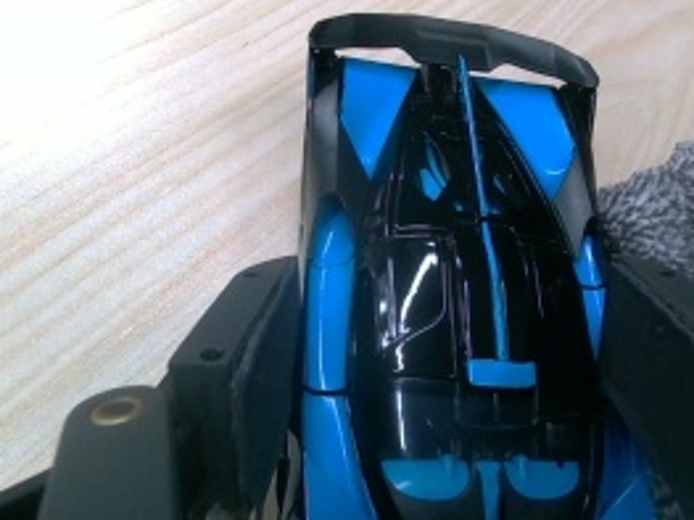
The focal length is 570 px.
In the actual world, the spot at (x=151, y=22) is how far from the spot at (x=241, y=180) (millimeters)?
about 63 millimetres
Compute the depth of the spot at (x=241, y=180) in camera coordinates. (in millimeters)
about 146 millimetres
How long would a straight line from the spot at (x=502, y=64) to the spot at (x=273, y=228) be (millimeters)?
about 65 millimetres
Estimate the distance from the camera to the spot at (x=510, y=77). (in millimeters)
about 126 millimetres
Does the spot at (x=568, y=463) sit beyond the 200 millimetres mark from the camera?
no
